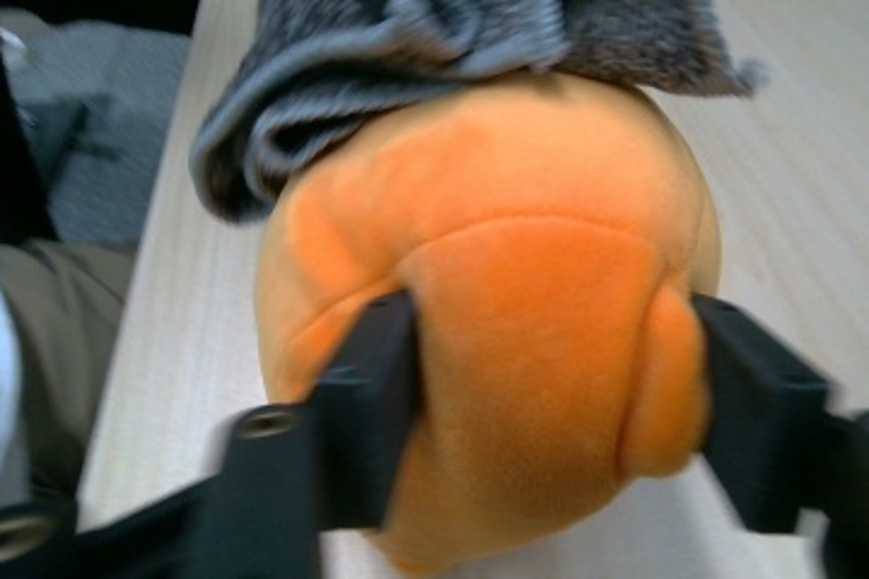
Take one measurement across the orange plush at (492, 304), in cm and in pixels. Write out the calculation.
Physical size: about 7.9 cm
Opposite edges: (425, 102), (566, 525)
Apparent size = sqrt((566 - 425)^2 + (525 - 102)^2) = 446 px
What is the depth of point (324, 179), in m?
0.096
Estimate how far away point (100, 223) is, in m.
1.023
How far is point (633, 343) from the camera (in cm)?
8.4
